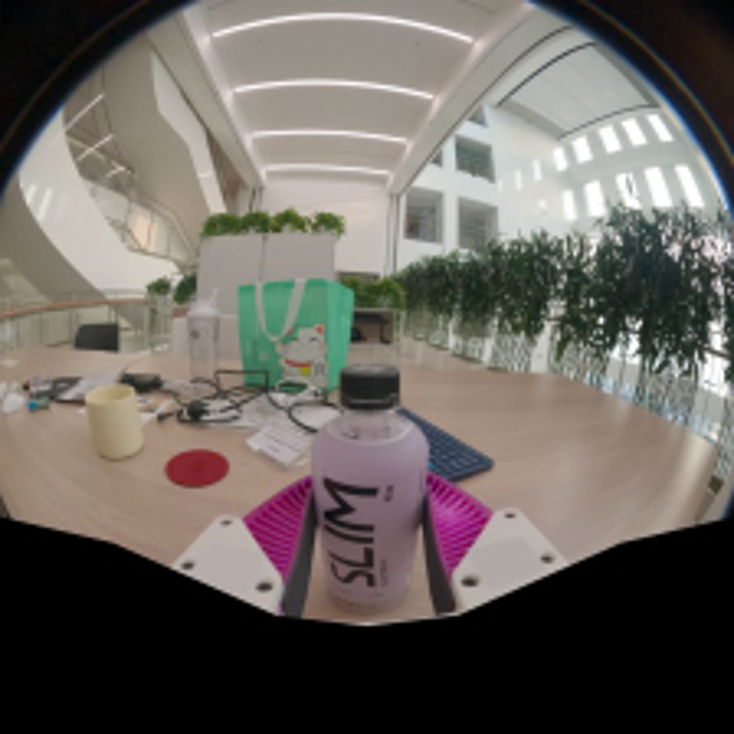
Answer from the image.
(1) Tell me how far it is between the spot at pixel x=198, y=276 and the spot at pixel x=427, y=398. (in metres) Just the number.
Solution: 3.02
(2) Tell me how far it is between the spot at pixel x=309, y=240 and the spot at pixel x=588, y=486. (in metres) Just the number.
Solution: 3.05
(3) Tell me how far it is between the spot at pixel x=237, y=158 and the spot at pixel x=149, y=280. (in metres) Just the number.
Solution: 3.67
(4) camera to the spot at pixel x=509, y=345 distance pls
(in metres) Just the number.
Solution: 2.93
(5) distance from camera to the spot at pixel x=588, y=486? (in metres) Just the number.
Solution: 0.29
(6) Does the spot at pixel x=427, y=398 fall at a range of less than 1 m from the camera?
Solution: yes
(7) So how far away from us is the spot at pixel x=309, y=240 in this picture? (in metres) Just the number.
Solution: 2.78
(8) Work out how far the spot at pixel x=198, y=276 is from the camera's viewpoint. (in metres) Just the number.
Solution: 2.67
